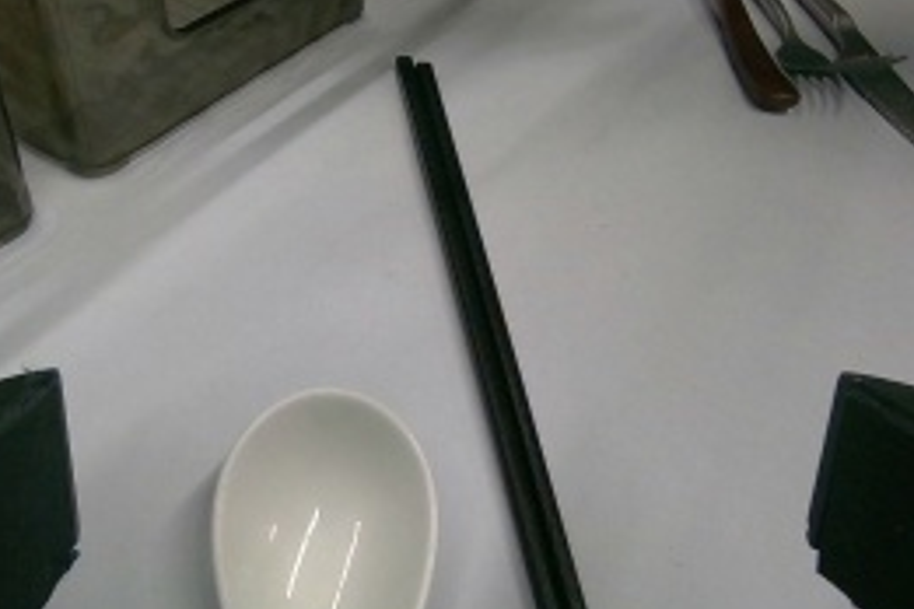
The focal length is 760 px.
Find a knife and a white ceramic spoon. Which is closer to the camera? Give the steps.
Knife: at (884, 85), depth ≈ 30.7 cm
White ceramic spoon: at (327, 498), depth ≈ 14.8 cm
Compare the depths: 14.8 < 30.7
Closer: white ceramic spoon
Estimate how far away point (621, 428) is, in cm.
18.4
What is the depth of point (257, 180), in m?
0.233
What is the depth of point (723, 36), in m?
0.327
